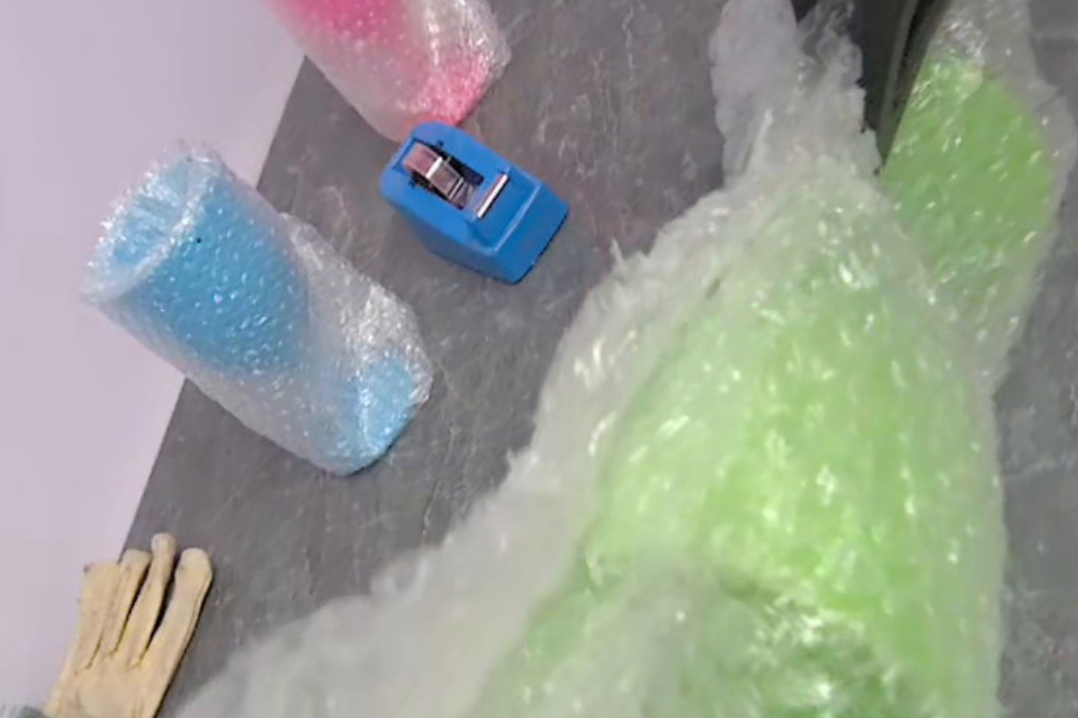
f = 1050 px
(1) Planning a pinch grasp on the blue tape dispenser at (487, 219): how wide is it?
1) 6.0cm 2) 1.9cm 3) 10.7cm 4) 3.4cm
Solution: 1)
